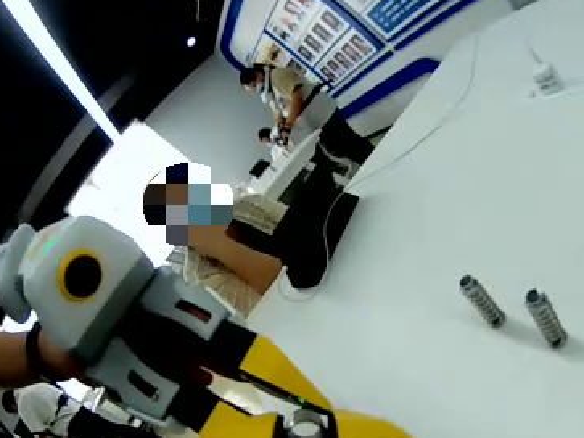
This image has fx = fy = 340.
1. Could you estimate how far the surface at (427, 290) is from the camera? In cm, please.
33.1 centimeters.
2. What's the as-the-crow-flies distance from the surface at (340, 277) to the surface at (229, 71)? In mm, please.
4853 millimeters.
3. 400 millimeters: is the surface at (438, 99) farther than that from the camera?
Yes.
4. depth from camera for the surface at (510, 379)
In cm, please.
18.3 centimeters.
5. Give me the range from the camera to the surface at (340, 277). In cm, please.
51.8 centimeters.
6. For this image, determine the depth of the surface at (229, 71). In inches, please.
183.8 inches.
